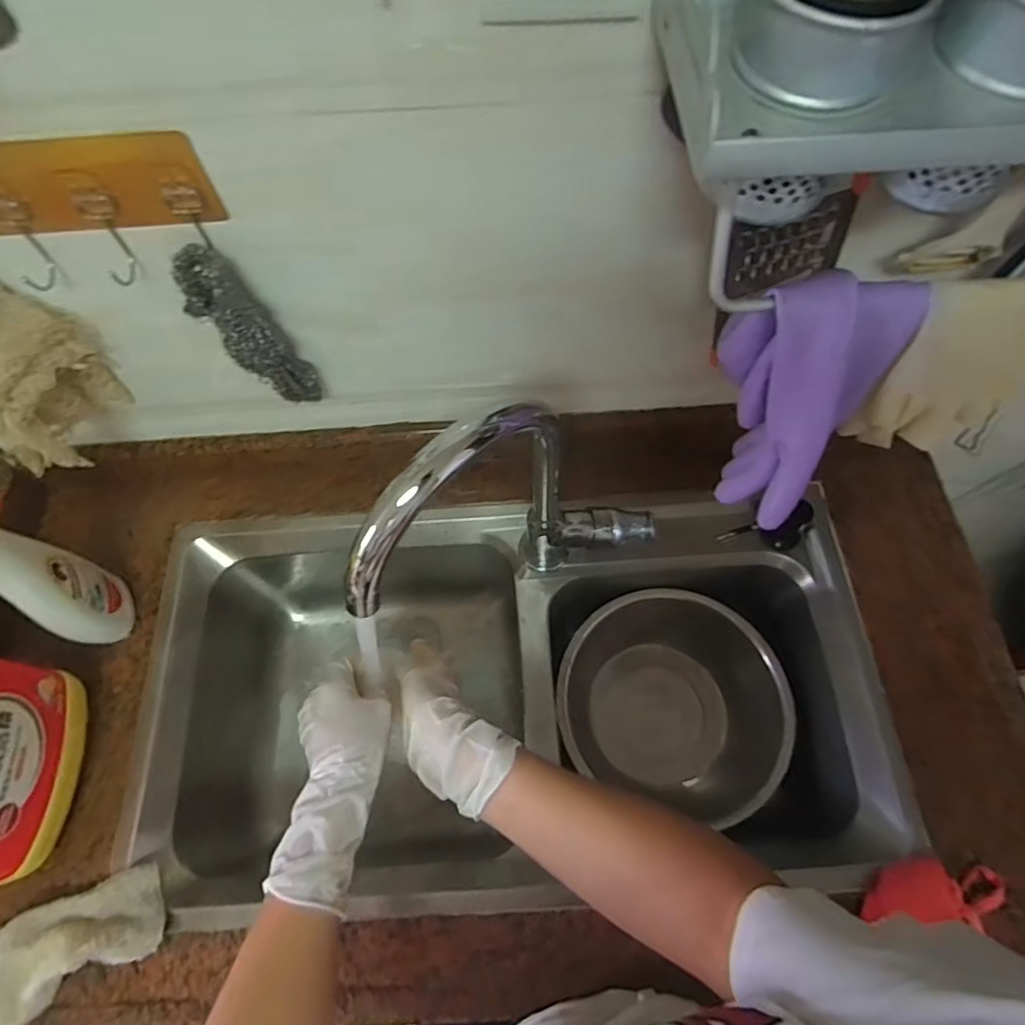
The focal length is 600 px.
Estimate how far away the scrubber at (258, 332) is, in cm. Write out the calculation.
Edge pixels: (180, 249), (303, 403)
True span ≈ 16.5 cm
Span in pixels = sqrt((303 - 180)^2 + (403 - 249)^2) = 197 px
Distance = focal length * true span / span in pixels = 600 * 16.5 / 197 = 50.3 cm
